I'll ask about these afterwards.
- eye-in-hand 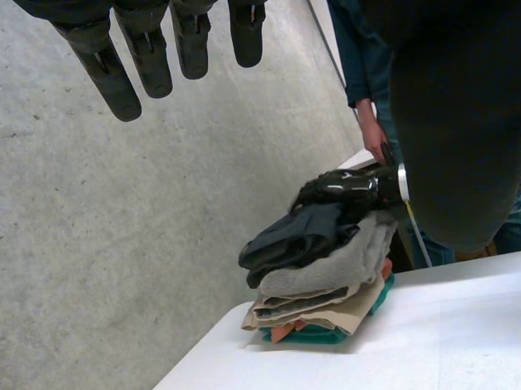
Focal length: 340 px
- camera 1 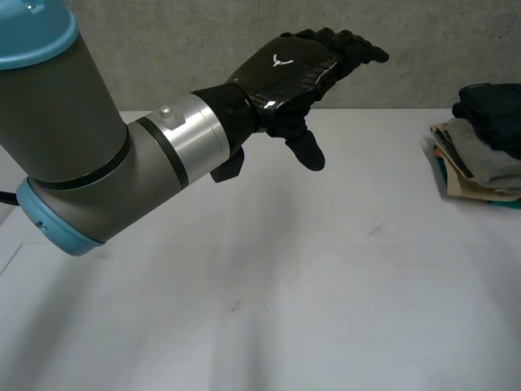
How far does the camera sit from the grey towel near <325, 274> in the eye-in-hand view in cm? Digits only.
49.3
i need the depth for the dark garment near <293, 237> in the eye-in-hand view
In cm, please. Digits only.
52.8
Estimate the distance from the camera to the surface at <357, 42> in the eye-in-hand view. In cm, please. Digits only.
109.0
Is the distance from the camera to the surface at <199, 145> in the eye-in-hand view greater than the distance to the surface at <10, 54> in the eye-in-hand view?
Yep
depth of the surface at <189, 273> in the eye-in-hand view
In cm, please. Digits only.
84.7
